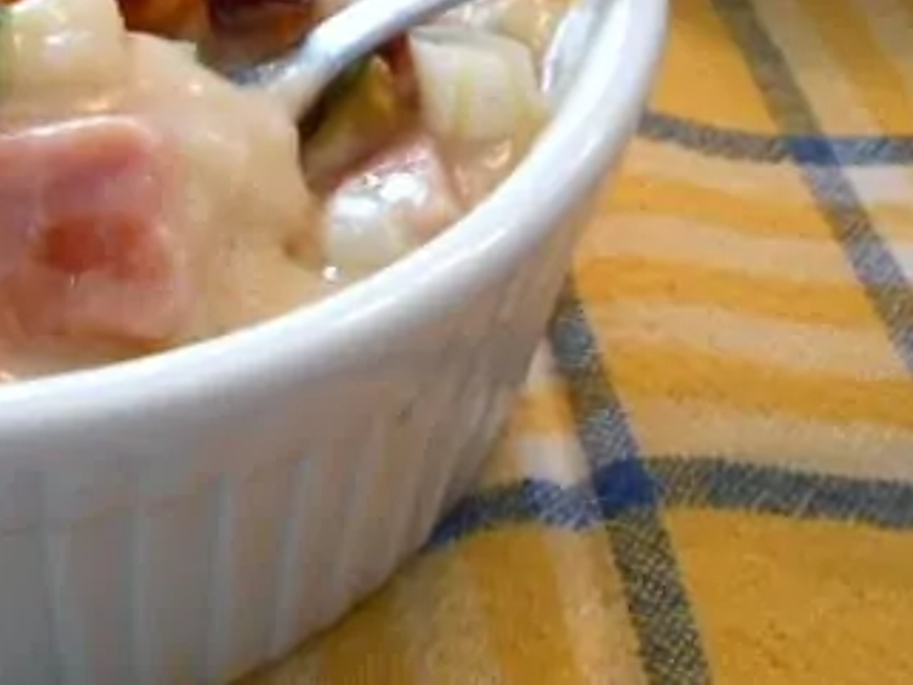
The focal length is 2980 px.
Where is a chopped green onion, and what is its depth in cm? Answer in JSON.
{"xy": [354, 120], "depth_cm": 23.6}
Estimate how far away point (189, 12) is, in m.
0.24
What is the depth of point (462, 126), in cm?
23.4
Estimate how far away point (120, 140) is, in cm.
21.8
